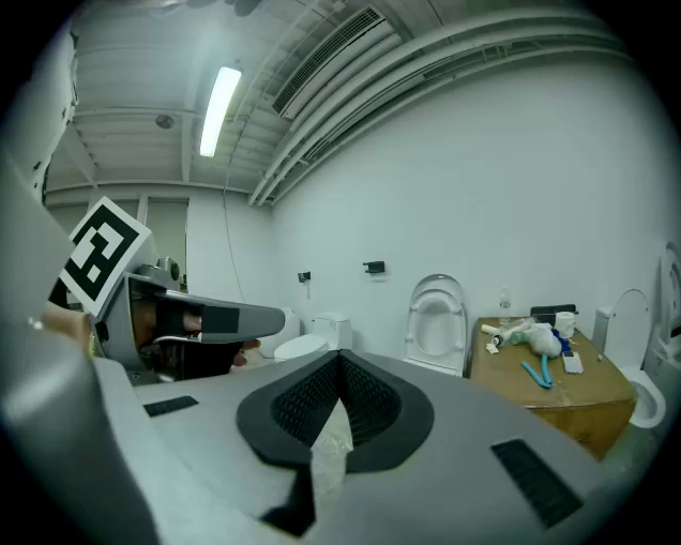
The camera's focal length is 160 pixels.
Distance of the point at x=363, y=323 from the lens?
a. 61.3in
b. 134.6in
a
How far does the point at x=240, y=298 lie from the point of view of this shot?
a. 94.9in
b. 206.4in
a
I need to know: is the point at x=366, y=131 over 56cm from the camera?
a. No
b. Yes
b
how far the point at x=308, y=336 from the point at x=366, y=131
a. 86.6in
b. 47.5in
a
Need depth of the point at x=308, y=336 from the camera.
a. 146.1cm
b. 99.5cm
a
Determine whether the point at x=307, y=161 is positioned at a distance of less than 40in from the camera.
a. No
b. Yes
a
